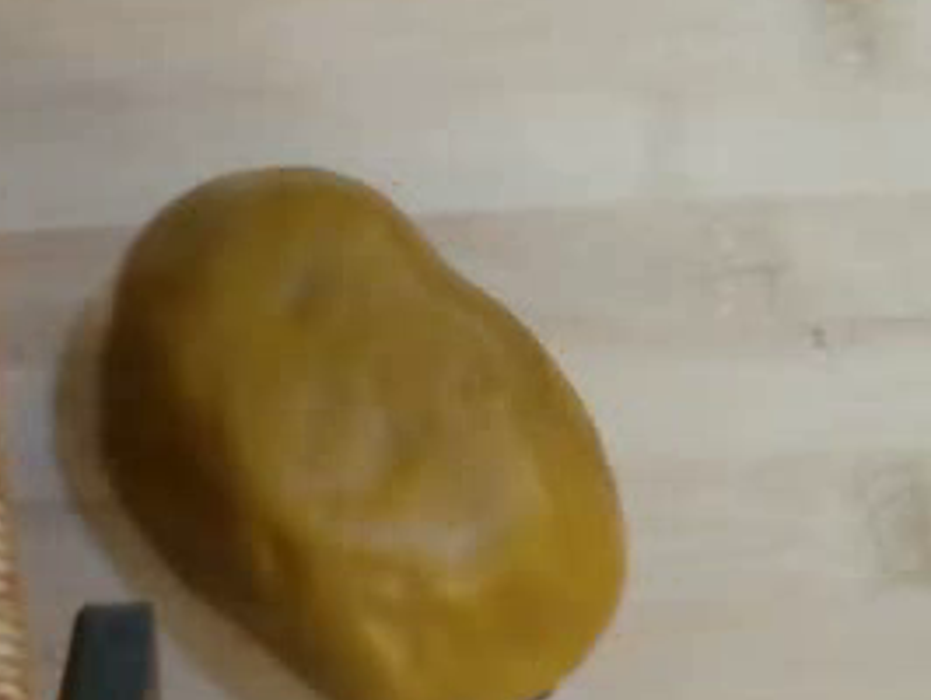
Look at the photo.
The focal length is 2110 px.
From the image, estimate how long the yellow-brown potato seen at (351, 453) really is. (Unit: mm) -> 90 mm or so.
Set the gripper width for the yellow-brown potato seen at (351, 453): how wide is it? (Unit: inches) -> Maybe 2.4 in.
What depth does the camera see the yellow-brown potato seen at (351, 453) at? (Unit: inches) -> That's 11.7 in.
